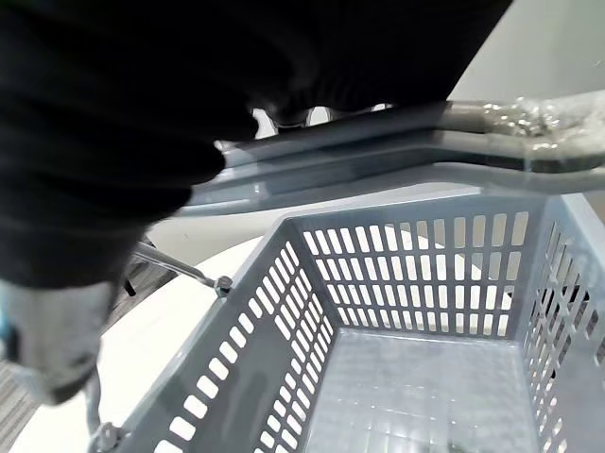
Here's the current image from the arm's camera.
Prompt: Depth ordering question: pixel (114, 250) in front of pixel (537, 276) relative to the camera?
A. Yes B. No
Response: A.

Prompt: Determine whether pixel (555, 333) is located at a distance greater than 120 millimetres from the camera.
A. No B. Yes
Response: B.

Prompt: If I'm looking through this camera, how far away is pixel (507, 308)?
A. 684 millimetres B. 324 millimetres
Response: B.

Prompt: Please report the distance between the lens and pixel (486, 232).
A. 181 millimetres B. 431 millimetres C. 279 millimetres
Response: C.

